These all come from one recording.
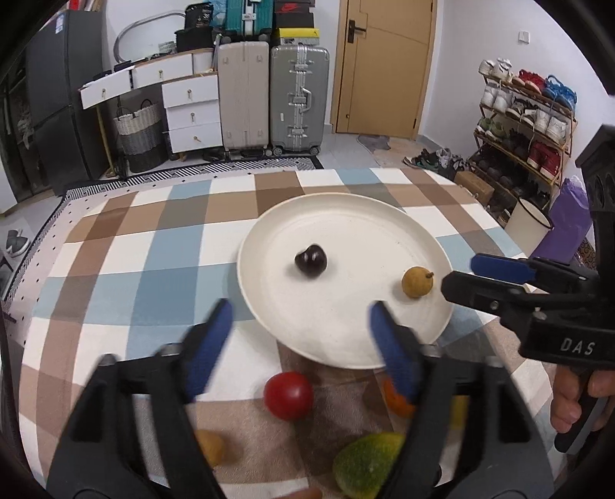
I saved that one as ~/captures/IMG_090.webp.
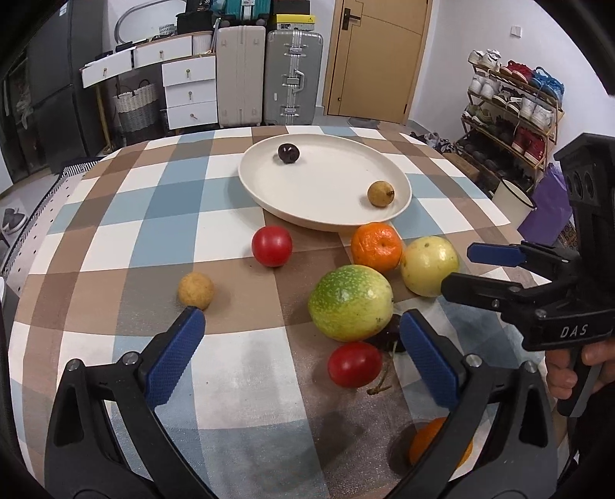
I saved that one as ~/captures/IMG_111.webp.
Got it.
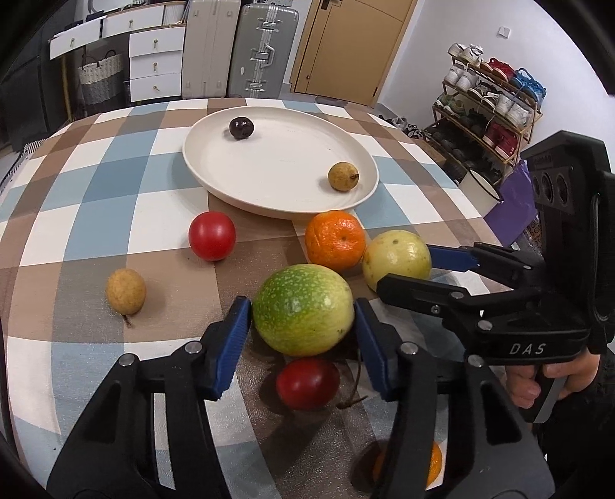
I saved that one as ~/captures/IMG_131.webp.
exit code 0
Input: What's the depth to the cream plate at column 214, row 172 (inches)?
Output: 7.9 in
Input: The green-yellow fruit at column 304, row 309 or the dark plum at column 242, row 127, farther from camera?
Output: The dark plum
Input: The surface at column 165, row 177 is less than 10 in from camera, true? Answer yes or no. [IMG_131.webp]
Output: Yes
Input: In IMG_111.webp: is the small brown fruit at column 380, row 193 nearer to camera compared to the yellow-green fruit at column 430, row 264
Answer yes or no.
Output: No
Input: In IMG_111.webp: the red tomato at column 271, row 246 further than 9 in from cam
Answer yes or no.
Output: No
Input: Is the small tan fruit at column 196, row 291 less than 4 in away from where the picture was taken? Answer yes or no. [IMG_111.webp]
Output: No
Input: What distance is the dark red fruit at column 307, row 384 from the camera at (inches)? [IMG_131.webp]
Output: 3.6 in
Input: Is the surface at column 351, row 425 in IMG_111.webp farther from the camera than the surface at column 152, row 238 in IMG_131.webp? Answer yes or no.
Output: No
